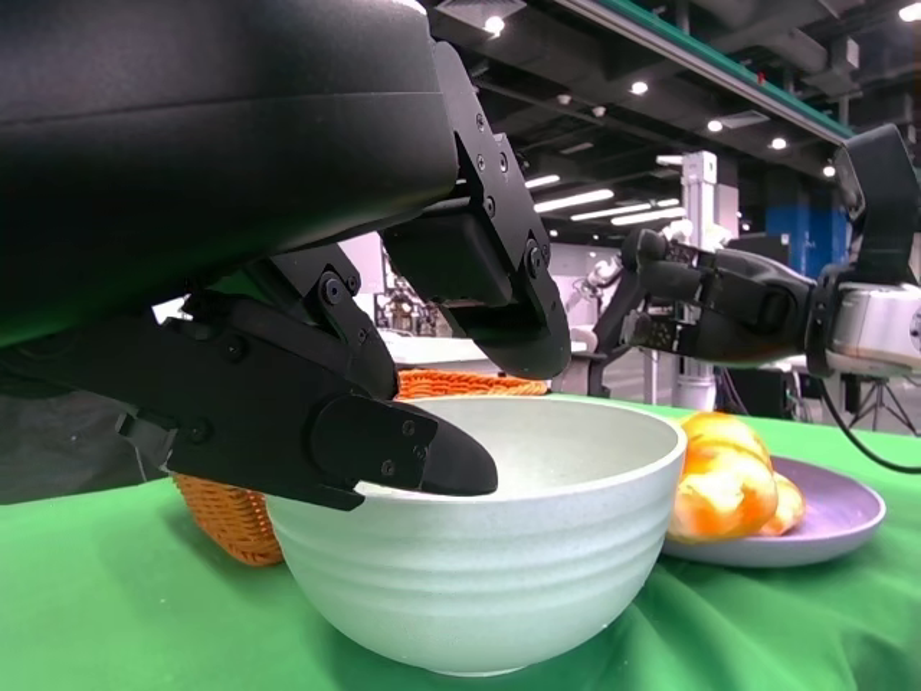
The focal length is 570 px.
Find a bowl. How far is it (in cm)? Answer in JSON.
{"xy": [488, 547], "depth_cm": 17.6}
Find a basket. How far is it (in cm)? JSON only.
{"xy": [232, 520], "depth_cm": 33.1}
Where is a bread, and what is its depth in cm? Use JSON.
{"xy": [727, 482], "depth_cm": 29.8}
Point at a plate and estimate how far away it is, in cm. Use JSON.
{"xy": [819, 520], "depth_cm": 37.0}
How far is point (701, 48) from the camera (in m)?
4.83
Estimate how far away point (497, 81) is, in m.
5.46
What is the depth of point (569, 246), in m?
6.84
